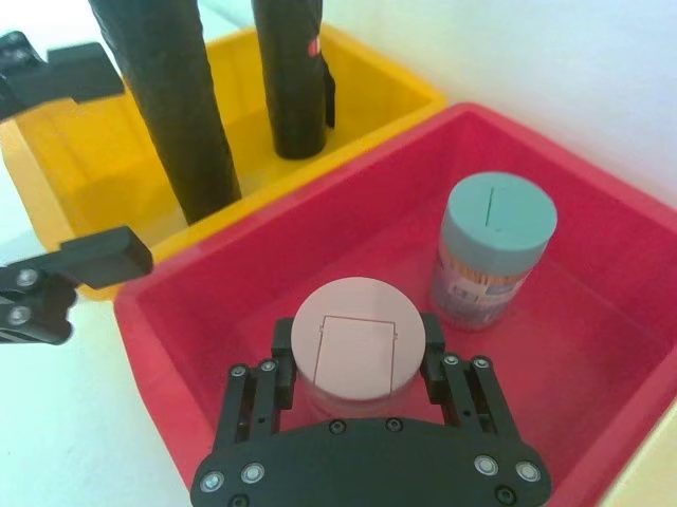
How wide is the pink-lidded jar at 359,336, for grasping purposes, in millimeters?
roughly 49 mm
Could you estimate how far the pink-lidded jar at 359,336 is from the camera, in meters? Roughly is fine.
0.15 m from the camera.
